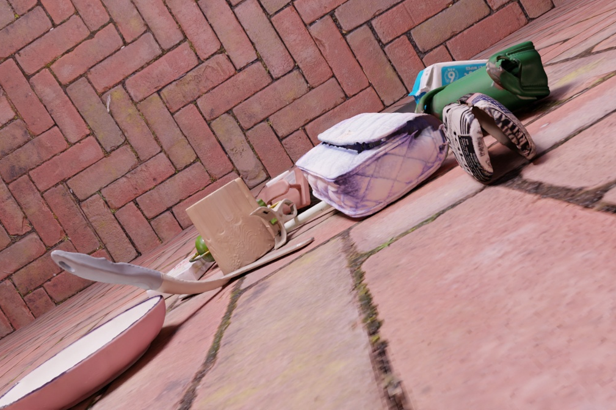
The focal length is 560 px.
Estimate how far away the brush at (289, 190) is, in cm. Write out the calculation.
Opposite edges: (256, 196), (311, 196)
Actual span across the line of sight ≈ 9.0 cm
Apparent span = 311 - 256 = 55 px
Depth = focal length * actual span / apparent span = 560 * 9.0 / 55 = 91.6 cm
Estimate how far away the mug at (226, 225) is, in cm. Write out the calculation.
Opposite edges: (214, 191), (256, 260)
Actual span across the line of sight ≈ 11.1 cm
Apparent span = sqrt((256 - 214)^2 + (260 - 191)^2) = 81 px
Depth = focal length * actual span / apparent span = 560 * 11.1 / 81 = 76.7 cm
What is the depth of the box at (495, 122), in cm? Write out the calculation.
Opposite edges: (450, 103), (490, 180)
Actual span across the line of sight ≈ 7.6 cm
Apparent span = sqrt((490 - 450)^2 + (180 - 103)^2) = 87 px
Depth = focal length * actual span / apparent span = 560 * 7.6 / 87 = 48.9 cm
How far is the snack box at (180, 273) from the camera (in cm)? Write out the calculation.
Opposite edges: (147, 295), (213, 263)
Actual span across the line of sight ≈ 12.1 cm
Apparent span = sqrt((213 - 147)^2 + (295 - 263)^2) = 73 px
Depth = focal length * actual span / apparent span = 560 * 12.1 / 73 = 92.8 cm
